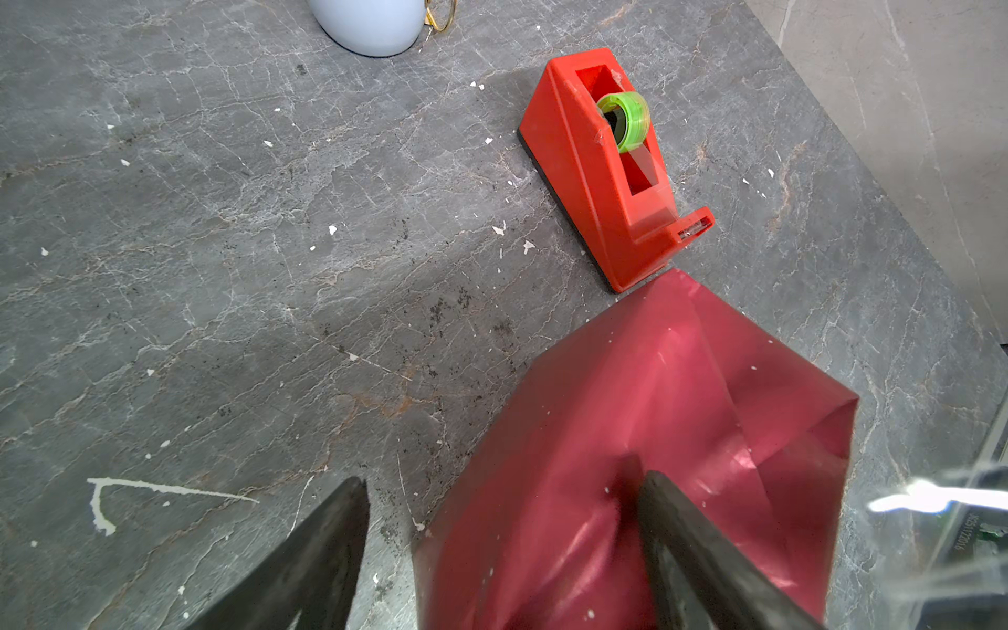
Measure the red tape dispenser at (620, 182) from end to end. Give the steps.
Real span ≈ 14.9 cm
Edge pixels: (547, 63), (668, 260)
Apparent span = sqrt((668 - 547)^2 + (260 - 63)^2) = 231 px
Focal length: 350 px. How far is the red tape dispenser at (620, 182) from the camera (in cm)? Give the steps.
Distance from the camera = focal length * real span / apparent span = 350 * 14.9 / 231 = 22.6 cm
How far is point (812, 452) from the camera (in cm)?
9.9
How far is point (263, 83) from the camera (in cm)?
24.1
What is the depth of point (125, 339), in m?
0.176
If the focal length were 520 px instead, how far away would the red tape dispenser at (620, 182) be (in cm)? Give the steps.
Distance from the camera = focal length * real span / apparent span = 520 * 14.9 / 231 = 33.5 cm
